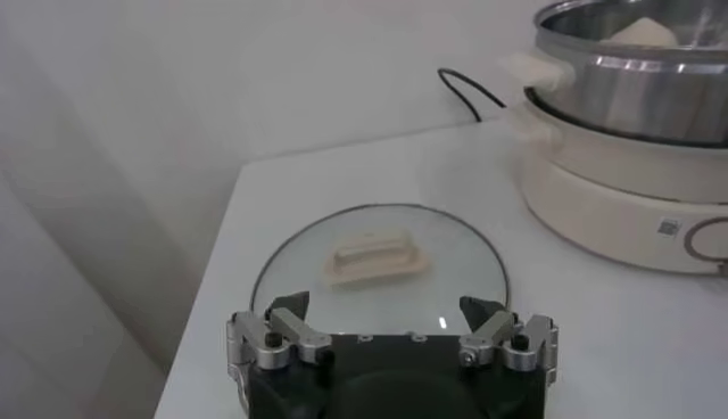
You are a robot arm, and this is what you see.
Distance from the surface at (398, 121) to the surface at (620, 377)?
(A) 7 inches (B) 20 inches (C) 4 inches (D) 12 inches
(B)
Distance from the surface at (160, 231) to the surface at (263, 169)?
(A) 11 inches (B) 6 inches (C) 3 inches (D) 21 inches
(A)
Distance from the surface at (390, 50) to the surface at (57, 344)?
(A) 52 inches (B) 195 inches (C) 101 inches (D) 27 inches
(D)
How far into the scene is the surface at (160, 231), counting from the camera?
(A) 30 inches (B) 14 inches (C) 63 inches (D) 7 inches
(A)
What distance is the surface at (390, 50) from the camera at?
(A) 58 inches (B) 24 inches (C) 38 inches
(B)
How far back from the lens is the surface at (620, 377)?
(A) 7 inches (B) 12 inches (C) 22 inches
(B)
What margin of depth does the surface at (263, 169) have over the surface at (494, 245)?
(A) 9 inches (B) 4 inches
(A)
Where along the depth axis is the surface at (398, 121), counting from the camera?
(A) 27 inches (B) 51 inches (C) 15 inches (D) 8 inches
(A)
